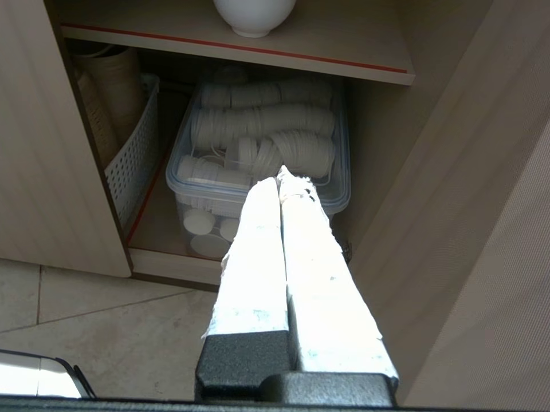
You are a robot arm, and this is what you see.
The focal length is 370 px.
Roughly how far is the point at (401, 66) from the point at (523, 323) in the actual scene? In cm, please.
~34.7 centimetres
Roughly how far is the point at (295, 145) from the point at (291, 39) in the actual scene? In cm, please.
~21.7 centimetres
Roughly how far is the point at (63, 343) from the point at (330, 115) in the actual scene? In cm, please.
~70.3 centimetres
